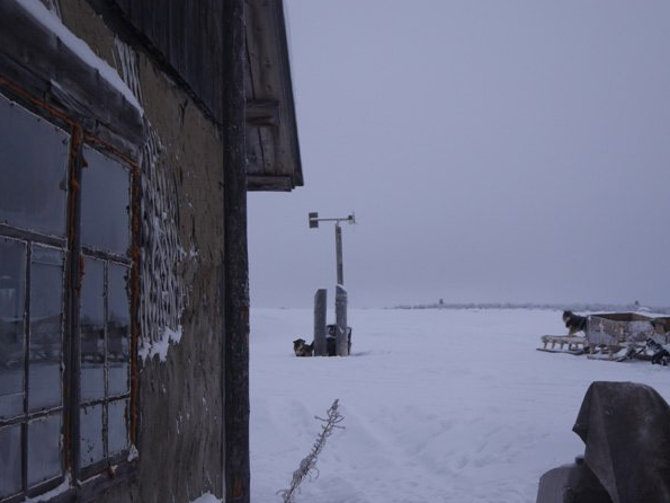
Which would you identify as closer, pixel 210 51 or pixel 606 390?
pixel 606 390

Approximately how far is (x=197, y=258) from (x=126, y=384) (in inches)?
66.2

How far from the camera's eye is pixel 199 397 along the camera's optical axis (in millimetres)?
5159

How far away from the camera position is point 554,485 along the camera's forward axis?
3.41 meters

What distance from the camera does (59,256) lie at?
3084 mm

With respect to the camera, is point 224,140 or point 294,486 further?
point 294,486

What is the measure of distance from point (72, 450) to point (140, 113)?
1965 mm

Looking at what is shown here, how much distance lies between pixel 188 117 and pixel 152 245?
1.31 metres

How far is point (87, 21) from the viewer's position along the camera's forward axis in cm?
345

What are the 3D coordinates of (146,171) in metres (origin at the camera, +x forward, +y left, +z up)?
(4.21, 1.17, 0.50)

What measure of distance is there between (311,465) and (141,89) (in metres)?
2.94

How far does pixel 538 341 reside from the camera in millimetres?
27282

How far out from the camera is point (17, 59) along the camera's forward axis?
106 inches

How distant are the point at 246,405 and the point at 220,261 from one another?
2.63m

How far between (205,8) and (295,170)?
3.10 metres

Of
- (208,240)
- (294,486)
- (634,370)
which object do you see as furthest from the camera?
(634,370)

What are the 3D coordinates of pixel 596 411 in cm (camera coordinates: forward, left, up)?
(337, -134, -82)

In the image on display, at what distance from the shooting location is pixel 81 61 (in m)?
3.24

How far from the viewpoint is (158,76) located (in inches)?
178

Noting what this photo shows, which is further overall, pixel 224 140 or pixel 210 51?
pixel 210 51

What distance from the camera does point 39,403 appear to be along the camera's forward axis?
288cm

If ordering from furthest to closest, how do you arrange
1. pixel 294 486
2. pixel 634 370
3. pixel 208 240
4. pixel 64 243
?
1. pixel 634 370
2. pixel 208 240
3. pixel 294 486
4. pixel 64 243

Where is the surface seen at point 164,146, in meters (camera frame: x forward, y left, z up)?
(4.59, 1.16, 0.72)
